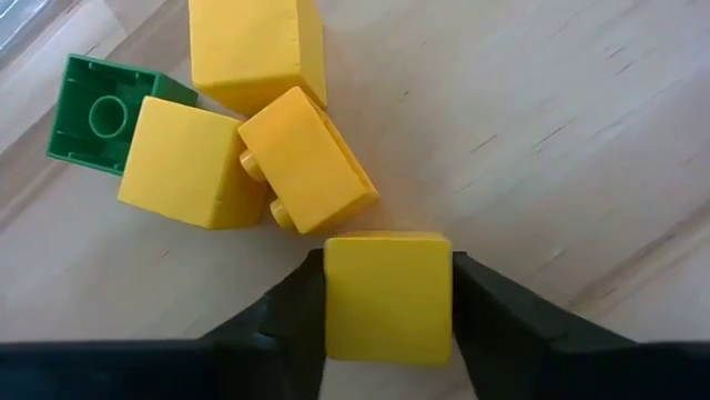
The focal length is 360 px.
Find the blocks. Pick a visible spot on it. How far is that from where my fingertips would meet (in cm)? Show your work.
Where the fingertips would meet: pixel (391, 266), depth: about 11.0 cm
Blocks: pixel (387, 296), depth: about 8.5 cm
Forward = object depth - fingertip depth = 8.5 - 11.0 = -2.5 cm
Right of the fingertips: about -0.3 cm
Down from the fingertips: about 0.3 cm
Distance = sqrt(forward^2 + right^2 + down^2) = sqrt((-2.5)^2 + (-0.3)^2 + 0.3^2) = 2.5 cm
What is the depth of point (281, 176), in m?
0.088
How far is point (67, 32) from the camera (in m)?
0.135
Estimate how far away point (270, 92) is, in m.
0.097
